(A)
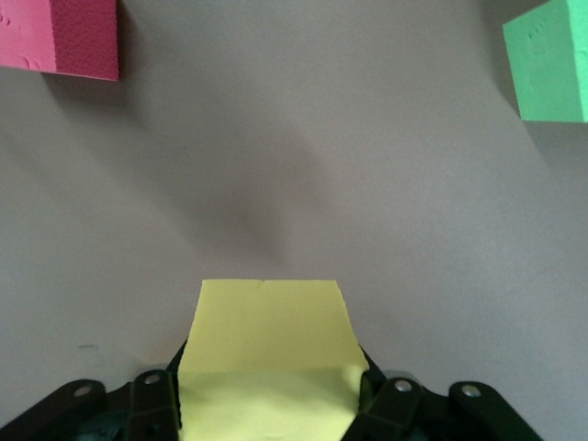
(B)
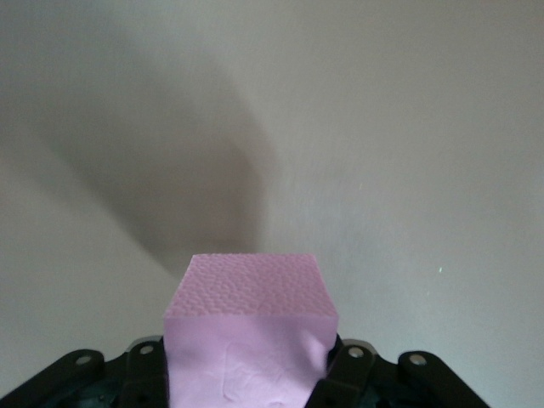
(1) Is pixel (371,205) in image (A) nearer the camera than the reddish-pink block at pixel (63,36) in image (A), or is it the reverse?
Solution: The reddish-pink block at pixel (63,36) in image (A) sits closer.
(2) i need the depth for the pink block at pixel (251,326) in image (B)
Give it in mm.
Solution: It's 106 millimeters away.
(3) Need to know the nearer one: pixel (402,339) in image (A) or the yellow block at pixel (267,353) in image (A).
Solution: The yellow block at pixel (267,353) in image (A) sits closer.
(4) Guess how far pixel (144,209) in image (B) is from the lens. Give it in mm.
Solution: Approximately 203 millimeters.
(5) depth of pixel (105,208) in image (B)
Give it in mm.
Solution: Around 200 millimeters.
